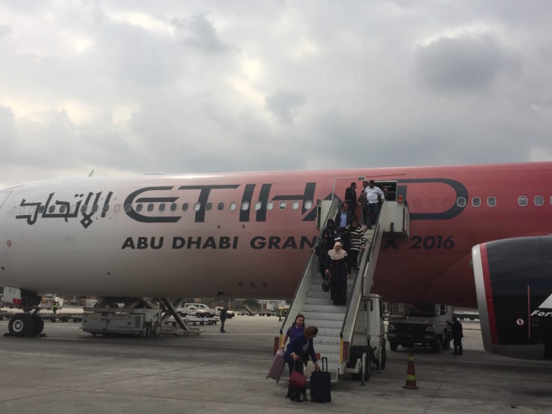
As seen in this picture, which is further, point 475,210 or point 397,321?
point 397,321

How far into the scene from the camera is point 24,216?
17558 mm

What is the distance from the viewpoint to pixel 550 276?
28.4 feet

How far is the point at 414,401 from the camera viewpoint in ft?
27.1

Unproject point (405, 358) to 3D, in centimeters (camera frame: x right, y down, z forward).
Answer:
(354, 413, 1547)

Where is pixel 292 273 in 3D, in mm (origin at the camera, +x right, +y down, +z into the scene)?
(423, 1697, 14445)

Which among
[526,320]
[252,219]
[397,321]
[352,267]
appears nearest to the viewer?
[526,320]

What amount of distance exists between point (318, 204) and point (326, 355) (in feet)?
15.7

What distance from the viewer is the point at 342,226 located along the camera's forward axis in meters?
12.9

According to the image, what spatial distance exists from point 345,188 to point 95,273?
25.6 feet

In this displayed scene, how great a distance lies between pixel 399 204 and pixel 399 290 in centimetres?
222

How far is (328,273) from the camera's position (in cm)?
1135

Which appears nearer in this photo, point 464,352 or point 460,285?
point 460,285

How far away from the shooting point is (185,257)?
15.5 m

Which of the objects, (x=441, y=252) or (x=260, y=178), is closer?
(x=441, y=252)

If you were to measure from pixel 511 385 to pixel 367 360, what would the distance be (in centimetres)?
276

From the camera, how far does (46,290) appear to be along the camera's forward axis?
59.2 feet

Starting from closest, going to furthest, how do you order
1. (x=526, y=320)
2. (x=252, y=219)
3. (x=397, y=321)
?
(x=526, y=320), (x=252, y=219), (x=397, y=321)

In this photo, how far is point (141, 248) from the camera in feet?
52.4

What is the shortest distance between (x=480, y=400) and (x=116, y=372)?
6.42 m

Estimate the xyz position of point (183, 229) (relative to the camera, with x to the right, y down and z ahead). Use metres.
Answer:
(-2.50, 0.61, 15.53)

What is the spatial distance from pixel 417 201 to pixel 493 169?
6.55 feet

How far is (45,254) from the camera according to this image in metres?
17.1
